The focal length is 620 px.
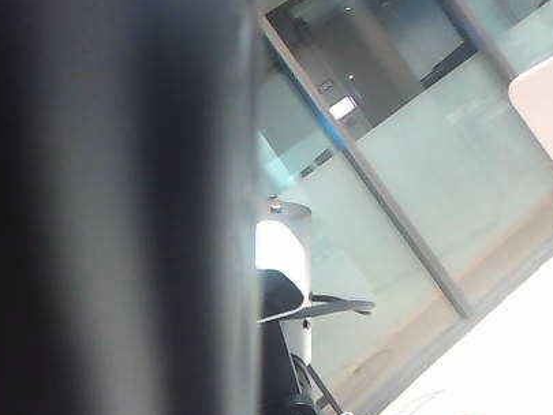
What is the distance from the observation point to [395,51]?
3356mm

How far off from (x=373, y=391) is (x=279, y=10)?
6.691ft

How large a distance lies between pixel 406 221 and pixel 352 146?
1.565 feet

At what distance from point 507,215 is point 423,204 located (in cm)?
45.3

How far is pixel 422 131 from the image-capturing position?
3.291 metres

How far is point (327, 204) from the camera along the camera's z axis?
3.199 metres

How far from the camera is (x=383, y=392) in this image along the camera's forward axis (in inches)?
120.89

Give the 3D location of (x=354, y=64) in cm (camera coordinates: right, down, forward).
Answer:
(41.6, -76.3, 332.5)

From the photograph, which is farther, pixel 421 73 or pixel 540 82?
pixel 421 73

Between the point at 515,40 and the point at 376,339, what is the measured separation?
1.792 m

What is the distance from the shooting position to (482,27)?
341.2cm

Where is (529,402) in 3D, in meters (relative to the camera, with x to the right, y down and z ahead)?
(0.333, 0.257, 0.821)

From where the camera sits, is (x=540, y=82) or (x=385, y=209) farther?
(x=385, y=209)

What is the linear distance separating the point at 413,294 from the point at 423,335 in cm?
21.0

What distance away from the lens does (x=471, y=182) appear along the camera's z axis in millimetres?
3290

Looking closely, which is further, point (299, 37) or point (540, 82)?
point (299, 37)

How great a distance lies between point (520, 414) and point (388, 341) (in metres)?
2.363

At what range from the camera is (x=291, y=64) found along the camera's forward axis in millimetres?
3292

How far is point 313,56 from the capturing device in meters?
3.316

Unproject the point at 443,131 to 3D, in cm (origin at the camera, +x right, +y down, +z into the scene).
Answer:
(88.4, -40.2, 330.4)

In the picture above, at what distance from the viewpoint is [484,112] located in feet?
10.967
